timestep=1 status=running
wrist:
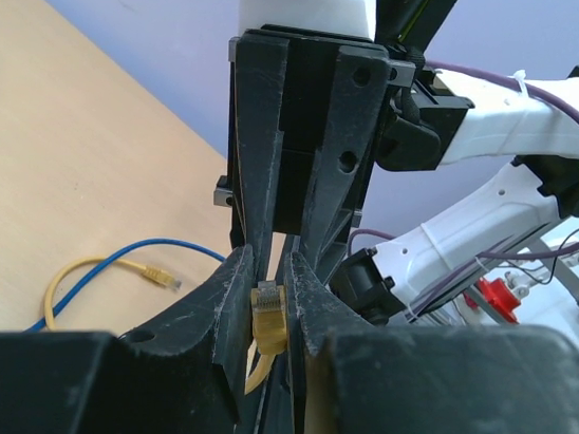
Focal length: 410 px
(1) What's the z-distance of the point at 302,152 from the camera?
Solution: 18.4 centimetres
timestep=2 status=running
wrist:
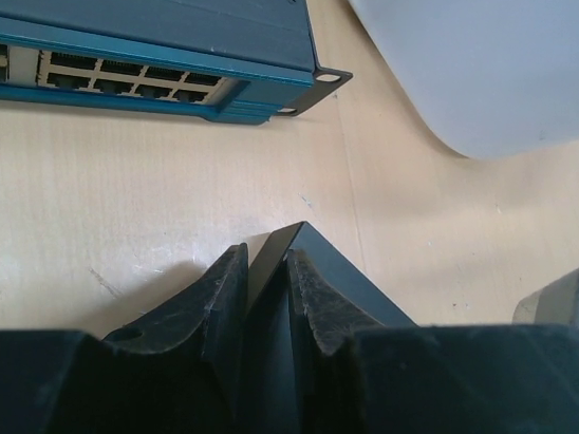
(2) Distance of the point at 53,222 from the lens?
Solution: 13.4 centimetres
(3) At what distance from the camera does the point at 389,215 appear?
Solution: 22.5 centimetres
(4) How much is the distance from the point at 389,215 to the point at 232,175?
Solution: 9.4 centimetres
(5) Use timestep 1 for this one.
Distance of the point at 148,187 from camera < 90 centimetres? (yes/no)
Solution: yes
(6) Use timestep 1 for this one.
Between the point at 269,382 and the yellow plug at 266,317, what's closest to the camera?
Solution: the yellow plug at 266,317
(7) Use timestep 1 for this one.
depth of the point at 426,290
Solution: 76.1 centimetres
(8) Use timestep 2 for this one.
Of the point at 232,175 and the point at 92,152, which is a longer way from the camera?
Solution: the point at 232,175
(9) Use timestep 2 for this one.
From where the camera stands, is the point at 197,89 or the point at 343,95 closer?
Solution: the point at 197,89
